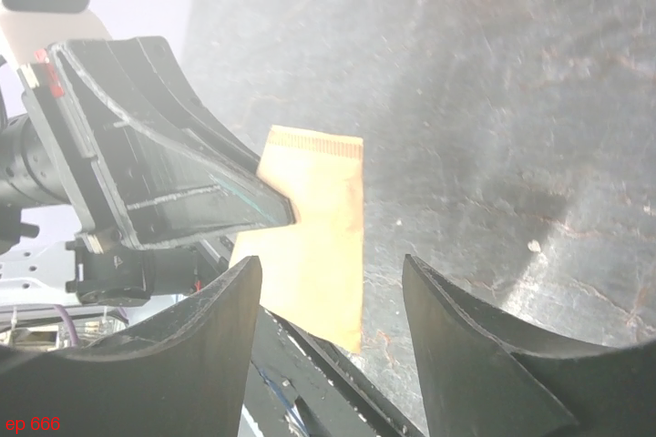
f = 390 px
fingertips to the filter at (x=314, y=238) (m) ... 0.037
